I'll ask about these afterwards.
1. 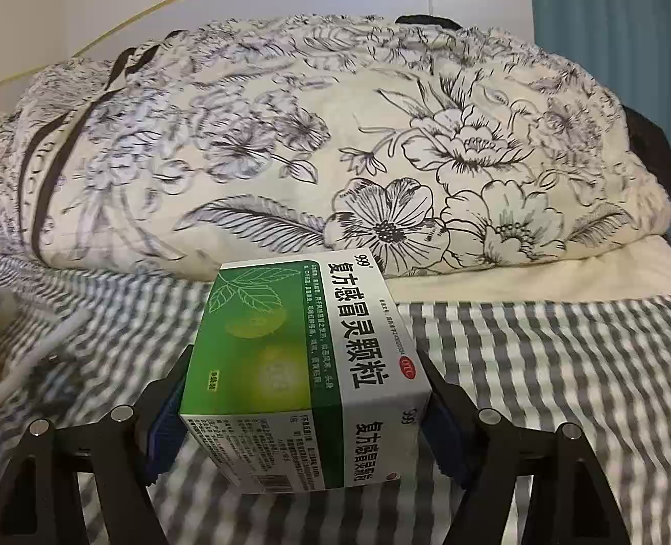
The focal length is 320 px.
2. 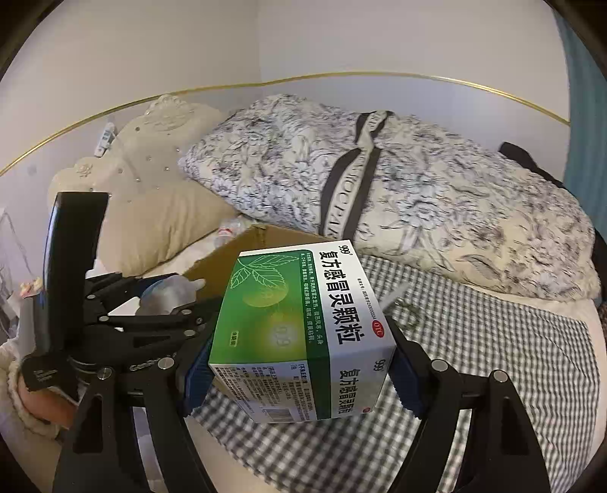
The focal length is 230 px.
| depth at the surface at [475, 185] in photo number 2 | 50.5 centimetres. |
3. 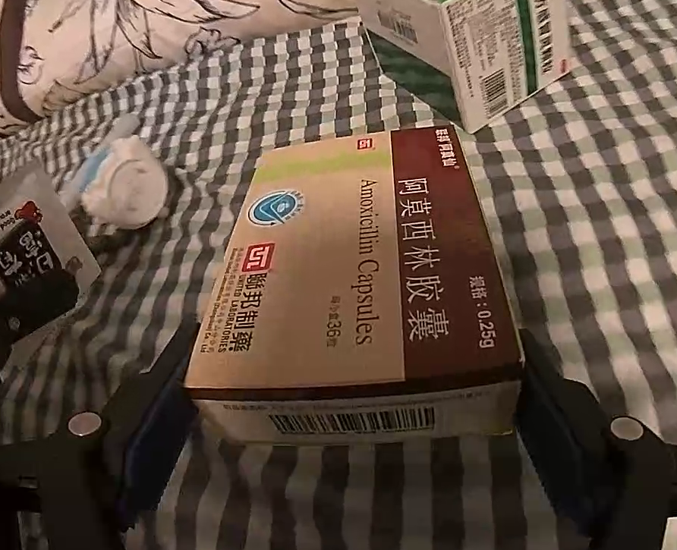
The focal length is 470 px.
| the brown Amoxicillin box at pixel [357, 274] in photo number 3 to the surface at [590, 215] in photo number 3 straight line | 11.8 centimetres. |
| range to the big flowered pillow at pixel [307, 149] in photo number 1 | 25.9 centimetres. |
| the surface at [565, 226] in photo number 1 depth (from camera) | 24.1 centimetres. |
